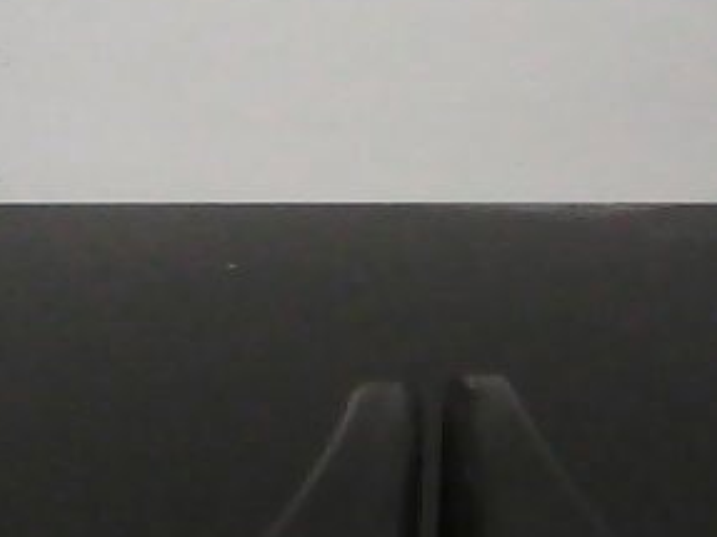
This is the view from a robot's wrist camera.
<question>What's the distance to the surface at (x=623, y=216) from the camera position (inches)? Just the number.</question>
<answer>33.2</answer>
<question>From the camera, how far is the surface at (x=590, y=493) (inches)? Just the number.</question>
<answer>20.2</answer>
<question>In terms of depth, which comes first from the camera: the surface at (x=683, y=490) or the surface at (x=475, y=106)?</question>
<answer>surface at (x=683, y=490)</answer>
<question>Measure the straight-line distance from the surface at (x=683, y=490) to the surface at (x=475, y=106). (in inches) Just the number.</question>
<answer>15.9</answer>
